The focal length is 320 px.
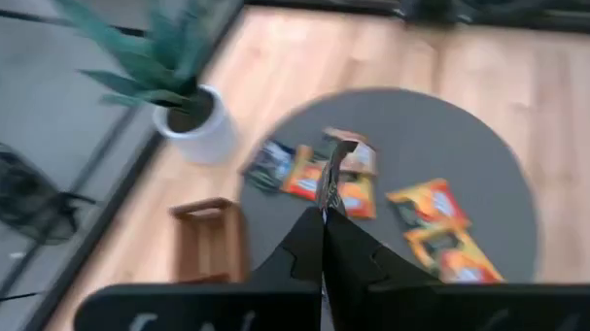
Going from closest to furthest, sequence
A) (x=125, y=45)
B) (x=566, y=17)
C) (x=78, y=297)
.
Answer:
1. (x=125, y=45)
2. (x=78, y=297)
3. (x=566, y=17)

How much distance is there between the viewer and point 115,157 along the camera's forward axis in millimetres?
1603

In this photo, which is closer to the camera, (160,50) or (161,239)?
(160,50)

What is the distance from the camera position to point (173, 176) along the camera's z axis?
47.1 cm

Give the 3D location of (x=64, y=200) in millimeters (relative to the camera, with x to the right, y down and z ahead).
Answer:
(-911, 138, 1226)

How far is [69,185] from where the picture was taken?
1544mm

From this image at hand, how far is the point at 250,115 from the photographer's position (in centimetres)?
50.9

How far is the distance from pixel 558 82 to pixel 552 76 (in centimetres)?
1.3

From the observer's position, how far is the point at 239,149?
0.479 metres

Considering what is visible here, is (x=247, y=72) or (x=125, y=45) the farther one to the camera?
(x=247, y=72)

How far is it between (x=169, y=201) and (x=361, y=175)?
0.273 meters

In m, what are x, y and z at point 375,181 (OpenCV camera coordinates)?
(0.108, 0.021, 0.421)

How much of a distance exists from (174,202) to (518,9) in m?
0.617

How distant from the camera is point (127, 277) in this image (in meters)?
0.402

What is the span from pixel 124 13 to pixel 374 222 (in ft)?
8.375

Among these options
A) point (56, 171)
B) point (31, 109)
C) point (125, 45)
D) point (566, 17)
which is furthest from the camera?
point (31, 109)

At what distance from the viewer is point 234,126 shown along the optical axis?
483 mm

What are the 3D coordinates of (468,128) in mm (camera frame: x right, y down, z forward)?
(242, -52, 440)

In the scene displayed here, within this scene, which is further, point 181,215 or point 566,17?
point 566,17

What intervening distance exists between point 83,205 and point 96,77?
1.392 m

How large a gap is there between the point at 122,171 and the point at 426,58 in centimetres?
51.3

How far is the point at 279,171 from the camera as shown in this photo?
1.449 feet

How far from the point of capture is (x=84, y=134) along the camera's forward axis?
171.3cm
